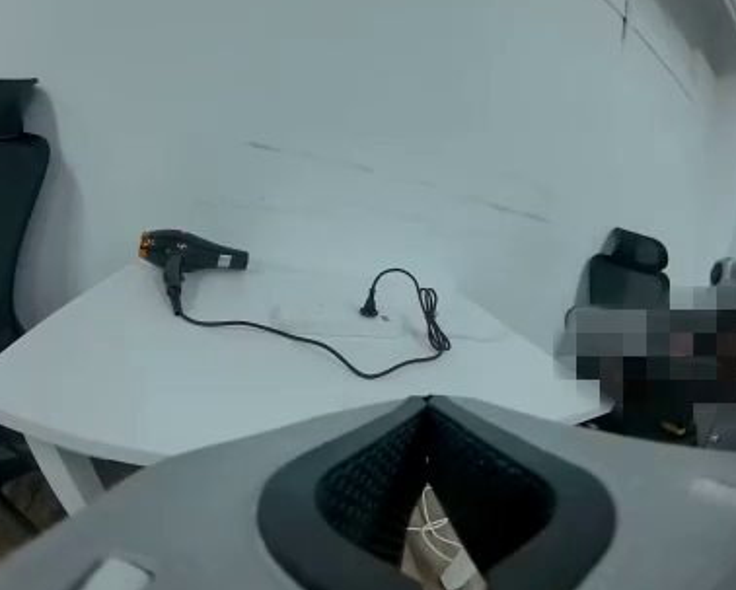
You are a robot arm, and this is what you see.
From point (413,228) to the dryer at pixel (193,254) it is 571 mm.
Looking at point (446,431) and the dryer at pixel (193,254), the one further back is the dryer at pixel (193,254).
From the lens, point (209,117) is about 635 mm away.
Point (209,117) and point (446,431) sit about 839 mm from each other.
